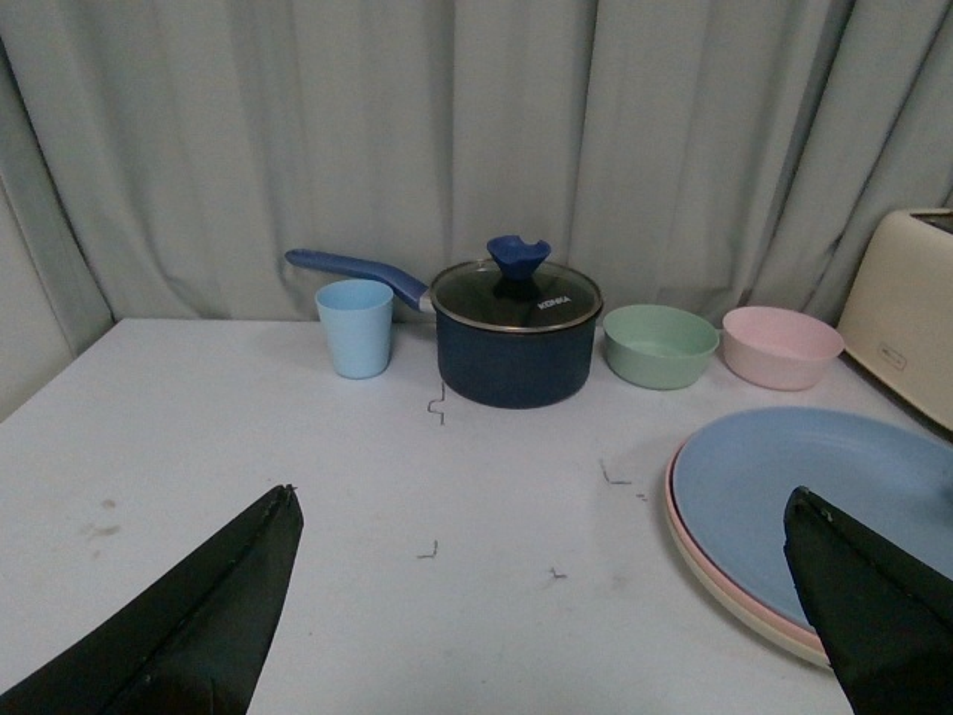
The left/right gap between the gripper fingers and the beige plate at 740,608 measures 14.8 cm to the right.
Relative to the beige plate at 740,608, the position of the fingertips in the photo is higher.
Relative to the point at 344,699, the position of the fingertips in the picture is higher.
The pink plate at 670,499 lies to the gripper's right.
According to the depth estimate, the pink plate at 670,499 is 42.1 cm from the camera.
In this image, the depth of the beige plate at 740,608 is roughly 34.9 cm.
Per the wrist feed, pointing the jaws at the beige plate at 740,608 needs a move down.
